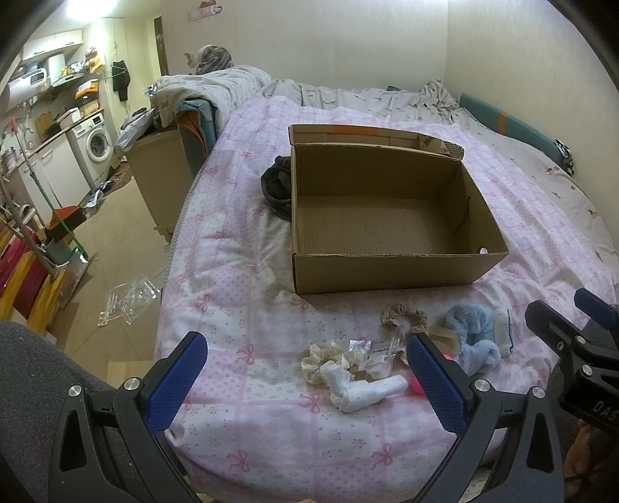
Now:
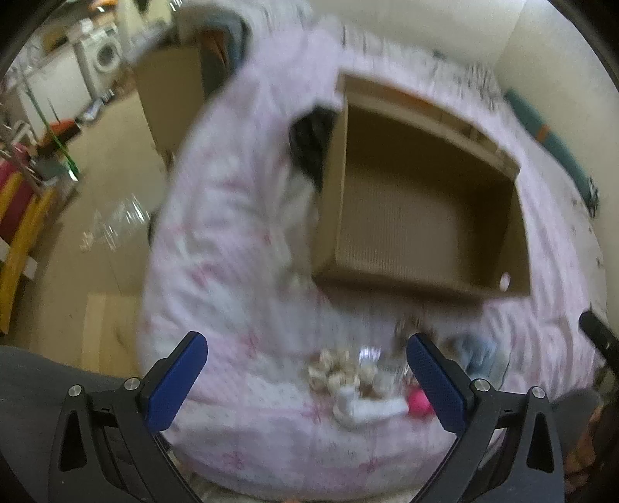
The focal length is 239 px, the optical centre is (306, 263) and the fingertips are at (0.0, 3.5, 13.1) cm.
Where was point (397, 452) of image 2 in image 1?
[411, 435]
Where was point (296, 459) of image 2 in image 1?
[299, 452]
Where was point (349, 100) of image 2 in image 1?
[295, 140]
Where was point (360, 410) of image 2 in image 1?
[354, 389]
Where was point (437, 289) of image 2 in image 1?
[413, 272]
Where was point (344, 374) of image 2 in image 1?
[333, 360]
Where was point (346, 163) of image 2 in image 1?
[300, 189]
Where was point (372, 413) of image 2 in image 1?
[367, 391]
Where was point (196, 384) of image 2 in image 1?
[198, 386]
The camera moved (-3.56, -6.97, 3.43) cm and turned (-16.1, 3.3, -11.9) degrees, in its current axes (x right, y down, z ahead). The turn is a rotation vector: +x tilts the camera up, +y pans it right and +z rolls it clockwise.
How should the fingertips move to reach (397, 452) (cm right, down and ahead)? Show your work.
Match in image 1: (411, 435)
Lens distortion: too large to triangulate
Depth ≈ 17.6 cm
Right of the camera ≈ 9.3 cm
Down from the camera ≈ 19.5 cm
From the fingertips = (right, down, depth) - fingertips = (9.3, 19.5, 17.6) - (0.0, 3.5, 13.1) = (9.3, 16.0, 4.5) cm
If I closed now, would that point be between the fingertips? no
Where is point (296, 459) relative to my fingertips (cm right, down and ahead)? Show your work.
Match in image 1: (299, 452)
Lens distortion: too large to triangulate
Depth ≈ 16.4 cm
Right of the camera ≈ -1.0 cm
Down from the camera ≈ 17.9 cm
From the fingertips = (right, down, depth) - fingertips = (-1.0, 17.9, 16.4) - (0.0, 3.5, 13.1) = (-1.0, 14.4, 3.3) cm
If I closed now, would that point be between the fingertips? no
